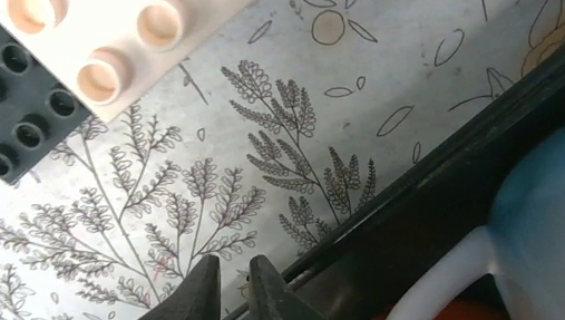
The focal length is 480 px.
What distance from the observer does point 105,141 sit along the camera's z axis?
0.496 ft

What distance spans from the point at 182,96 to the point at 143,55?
5.6 centimetres

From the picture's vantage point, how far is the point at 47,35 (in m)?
0.086

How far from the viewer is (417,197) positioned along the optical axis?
15.3 centimetres

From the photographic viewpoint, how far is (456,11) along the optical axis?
0.446 ft

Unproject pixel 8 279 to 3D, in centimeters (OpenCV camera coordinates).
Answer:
(-11.0, 4.7, 17.9)

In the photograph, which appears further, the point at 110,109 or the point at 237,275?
the point at 237,275

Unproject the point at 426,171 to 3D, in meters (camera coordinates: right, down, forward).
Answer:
(0.043, 0.004, 0.150)

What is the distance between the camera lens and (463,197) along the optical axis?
0.508 feet

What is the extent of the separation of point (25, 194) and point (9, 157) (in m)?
0.027

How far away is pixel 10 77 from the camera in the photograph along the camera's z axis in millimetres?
129

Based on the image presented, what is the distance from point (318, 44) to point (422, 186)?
0.053m

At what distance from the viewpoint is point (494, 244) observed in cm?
13.8

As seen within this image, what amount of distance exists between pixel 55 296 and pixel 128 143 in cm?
8.1

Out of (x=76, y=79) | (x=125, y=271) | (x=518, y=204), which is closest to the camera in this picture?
(x=76, y=79)

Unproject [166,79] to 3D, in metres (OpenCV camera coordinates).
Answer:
(-0.034, -0.024, 0.142)

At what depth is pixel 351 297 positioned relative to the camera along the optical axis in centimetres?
17.7

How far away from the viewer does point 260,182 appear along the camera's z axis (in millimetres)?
160

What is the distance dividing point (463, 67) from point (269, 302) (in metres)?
0.089

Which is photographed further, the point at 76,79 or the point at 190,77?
the point at 190,77

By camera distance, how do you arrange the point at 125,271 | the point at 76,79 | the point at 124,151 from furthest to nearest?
1. the point at 125,271
2. the point at 124,151
3. the point at 76,79

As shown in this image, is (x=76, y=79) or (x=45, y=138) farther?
(x=45, y=138)

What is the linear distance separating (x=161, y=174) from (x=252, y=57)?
0.050 metres
